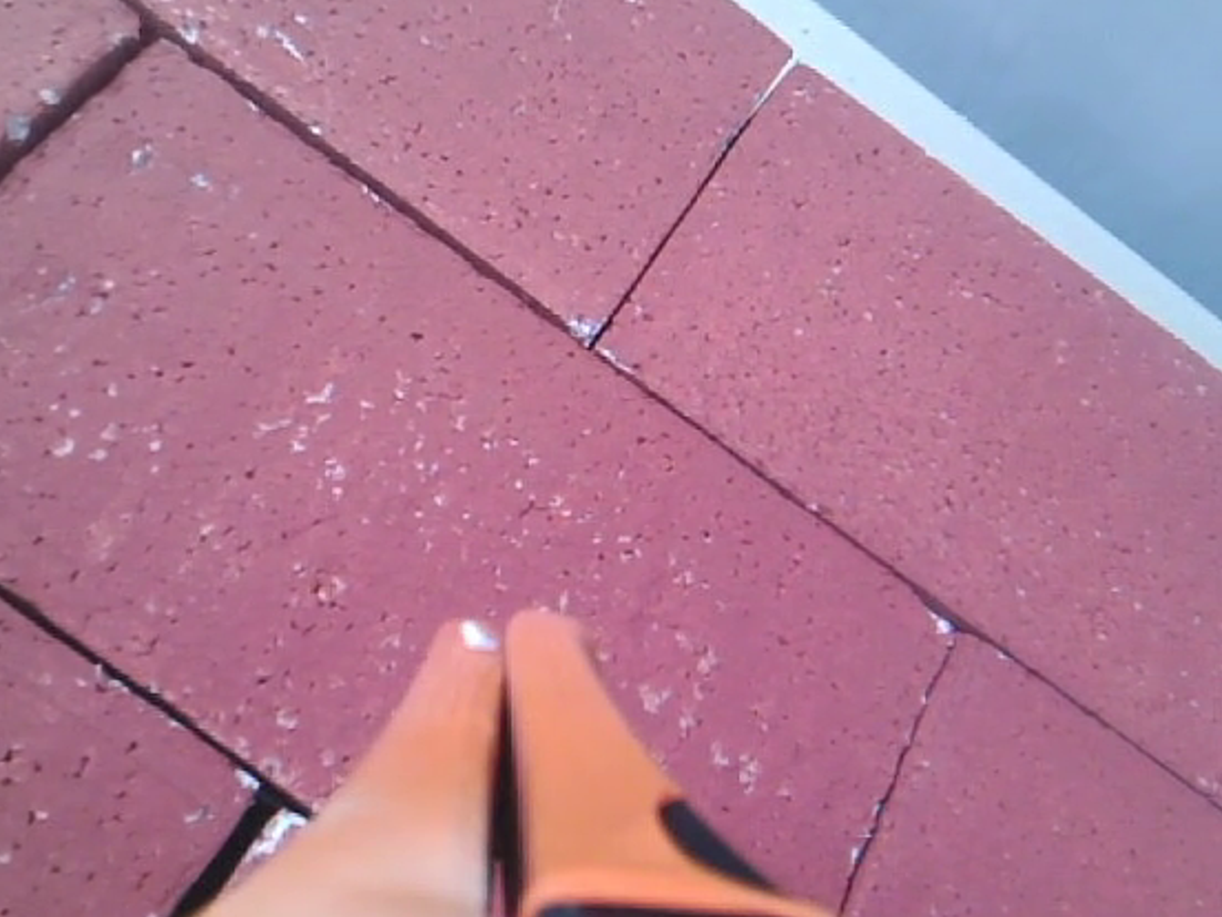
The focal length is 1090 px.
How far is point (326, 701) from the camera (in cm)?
21.6
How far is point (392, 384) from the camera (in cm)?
24.2
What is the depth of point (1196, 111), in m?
0.39
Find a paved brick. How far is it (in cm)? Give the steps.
Pixel: (180, 384)
Edge pixels: (235, 745), (544, 321)
Size in the image = √((544 - 235)² + (745 - 321)²) = 525 px
Real size ≈ 11.4 cm
Distance = focal length · real size / size in the image = 1090 · 11.4 / 525 = 23.7 cm
